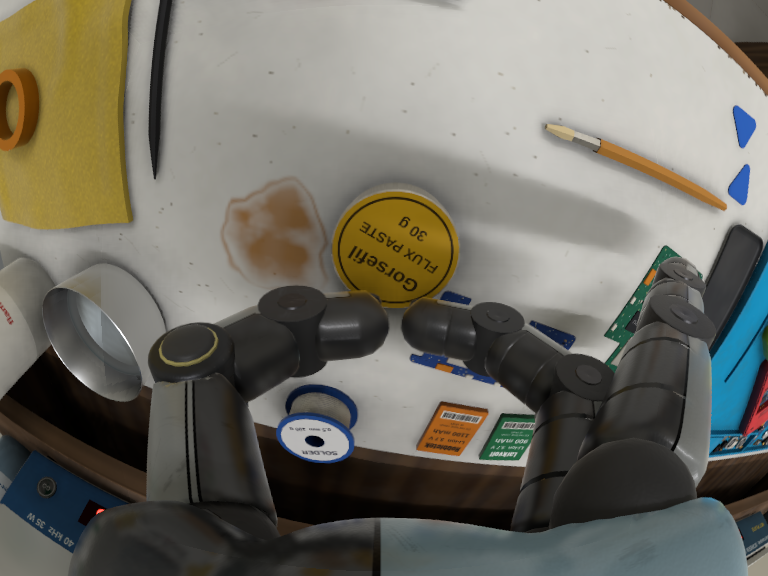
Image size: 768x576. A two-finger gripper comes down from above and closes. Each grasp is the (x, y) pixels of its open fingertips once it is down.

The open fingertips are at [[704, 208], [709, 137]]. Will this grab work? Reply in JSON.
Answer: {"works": false, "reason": "off_balance"}

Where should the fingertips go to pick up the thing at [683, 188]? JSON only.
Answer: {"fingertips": [[643, 196], [660, 142]]}

